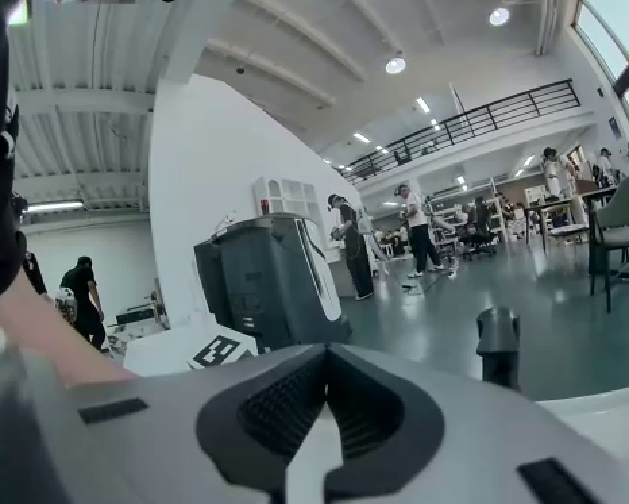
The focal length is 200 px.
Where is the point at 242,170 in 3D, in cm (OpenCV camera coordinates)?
(-93.1, -102.2, 243.6)

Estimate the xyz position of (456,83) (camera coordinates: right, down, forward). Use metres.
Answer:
(3.444, -4.203, 3.409)

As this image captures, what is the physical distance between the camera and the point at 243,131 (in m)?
2.56

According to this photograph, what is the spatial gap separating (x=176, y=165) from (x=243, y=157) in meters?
1.44

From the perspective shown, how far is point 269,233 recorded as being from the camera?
1157 millimetres

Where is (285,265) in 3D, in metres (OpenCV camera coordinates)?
(-0.170, 0.079, 1.184)

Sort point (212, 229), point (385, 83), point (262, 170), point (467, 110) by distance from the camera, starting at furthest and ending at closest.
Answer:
1. point (385, 83)
2. point (467, 110)
3. point (262, 170)
4. point (212, 229)

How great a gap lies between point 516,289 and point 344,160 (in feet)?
19.37

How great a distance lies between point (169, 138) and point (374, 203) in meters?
5.09

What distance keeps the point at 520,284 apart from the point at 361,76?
5.65 m

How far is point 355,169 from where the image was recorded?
18.916 feet

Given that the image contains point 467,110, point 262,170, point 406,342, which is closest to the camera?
point 406,342

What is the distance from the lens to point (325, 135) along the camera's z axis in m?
5.70

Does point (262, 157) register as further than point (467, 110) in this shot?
No

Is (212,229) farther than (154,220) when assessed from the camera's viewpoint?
Yes

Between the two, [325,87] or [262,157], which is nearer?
[262,157]

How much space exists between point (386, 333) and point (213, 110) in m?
3.29

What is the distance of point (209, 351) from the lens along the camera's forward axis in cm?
24.3

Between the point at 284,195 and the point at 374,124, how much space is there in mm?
4226

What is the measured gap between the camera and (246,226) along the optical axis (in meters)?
1.13

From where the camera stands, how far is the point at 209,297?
131.6 centimetres

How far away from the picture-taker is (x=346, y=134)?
5429 millimetres

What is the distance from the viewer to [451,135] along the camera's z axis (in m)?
3.92
